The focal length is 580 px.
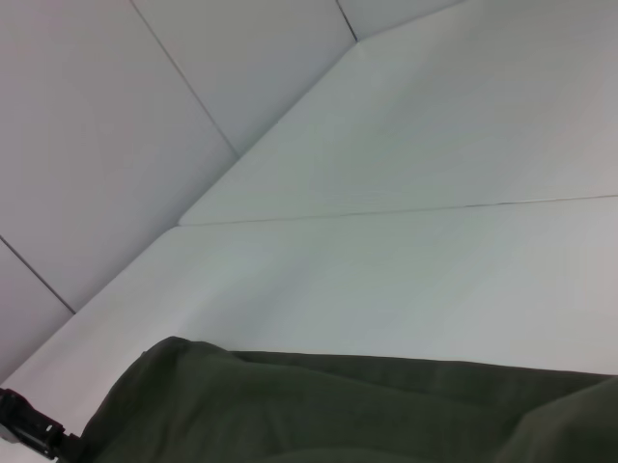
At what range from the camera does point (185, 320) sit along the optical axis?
65.3cm

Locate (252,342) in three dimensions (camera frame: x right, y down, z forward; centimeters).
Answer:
(-5.8, 10.1, 54.0)

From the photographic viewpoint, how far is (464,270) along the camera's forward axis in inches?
18.00

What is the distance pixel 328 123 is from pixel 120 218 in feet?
1.192

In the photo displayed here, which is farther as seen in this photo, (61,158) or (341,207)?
(61,158)

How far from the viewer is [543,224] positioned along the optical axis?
1.484ft

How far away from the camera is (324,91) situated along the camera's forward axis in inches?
43.15

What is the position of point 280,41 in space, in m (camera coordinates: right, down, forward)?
(-0.066, -0.369, 1.130)

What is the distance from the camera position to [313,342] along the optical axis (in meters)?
0.489

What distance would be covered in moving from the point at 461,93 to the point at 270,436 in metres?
0.506

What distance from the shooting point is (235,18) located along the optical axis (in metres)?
1.064

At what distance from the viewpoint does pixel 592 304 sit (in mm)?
365

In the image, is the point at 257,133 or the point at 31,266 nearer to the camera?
the point at 31,266

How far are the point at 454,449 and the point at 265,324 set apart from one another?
0.845 feet

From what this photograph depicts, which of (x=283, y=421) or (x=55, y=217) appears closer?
(x=283, y=421)

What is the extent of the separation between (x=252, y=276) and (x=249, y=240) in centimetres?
9.2

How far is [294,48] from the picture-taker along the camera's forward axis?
45.38 inches

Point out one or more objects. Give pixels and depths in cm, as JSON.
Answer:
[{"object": "wall panels", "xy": [146, 116], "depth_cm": 96.0}]
